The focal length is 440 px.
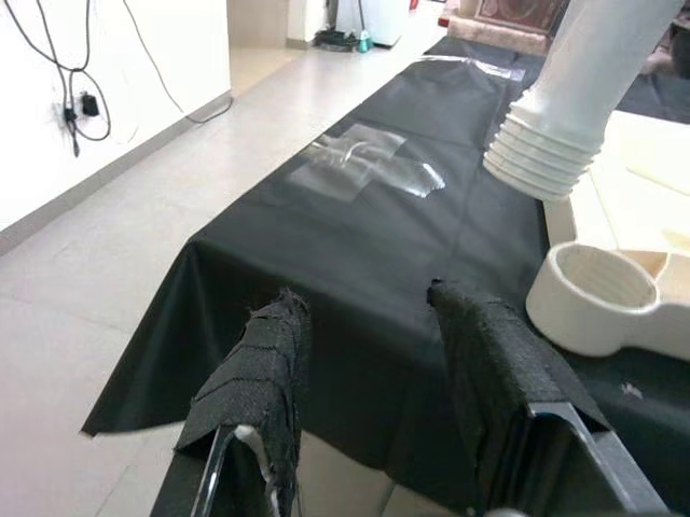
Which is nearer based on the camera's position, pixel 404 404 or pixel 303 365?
pixel 303 365

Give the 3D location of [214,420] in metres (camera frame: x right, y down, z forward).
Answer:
(-0.019, 0.024, 0.062)

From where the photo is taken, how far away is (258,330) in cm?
8.1

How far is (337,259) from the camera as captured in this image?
0.951ft

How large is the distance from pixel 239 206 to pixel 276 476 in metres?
0.273

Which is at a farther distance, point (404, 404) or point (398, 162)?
point (398, 162)

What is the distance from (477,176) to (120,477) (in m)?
0.762

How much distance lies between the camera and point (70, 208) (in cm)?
124.1

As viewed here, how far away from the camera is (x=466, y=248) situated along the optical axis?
32.3cm

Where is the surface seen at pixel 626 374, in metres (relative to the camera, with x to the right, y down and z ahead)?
(0.154, 0.066, 0.241)

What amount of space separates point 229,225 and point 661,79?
35.31 inches

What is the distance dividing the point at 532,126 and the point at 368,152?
0.203 m

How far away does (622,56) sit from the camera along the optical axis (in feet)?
0.714

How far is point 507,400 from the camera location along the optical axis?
6.4 cm

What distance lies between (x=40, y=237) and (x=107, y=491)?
727 millimetres

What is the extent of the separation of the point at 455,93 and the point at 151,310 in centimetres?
52.8

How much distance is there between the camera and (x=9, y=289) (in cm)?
98.9

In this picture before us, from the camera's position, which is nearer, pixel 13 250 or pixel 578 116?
pixel 578 116

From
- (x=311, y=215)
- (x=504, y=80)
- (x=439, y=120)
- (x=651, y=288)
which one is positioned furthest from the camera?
(x=504, y=80)

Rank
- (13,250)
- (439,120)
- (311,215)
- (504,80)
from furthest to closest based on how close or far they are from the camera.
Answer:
(13,250) > (504,80) > (439,120) > (311,215)

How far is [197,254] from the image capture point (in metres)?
0.284

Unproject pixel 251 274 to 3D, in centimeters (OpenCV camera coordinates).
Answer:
(-6.1, 1.2, 27.4)

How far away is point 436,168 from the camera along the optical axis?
1.377 ft
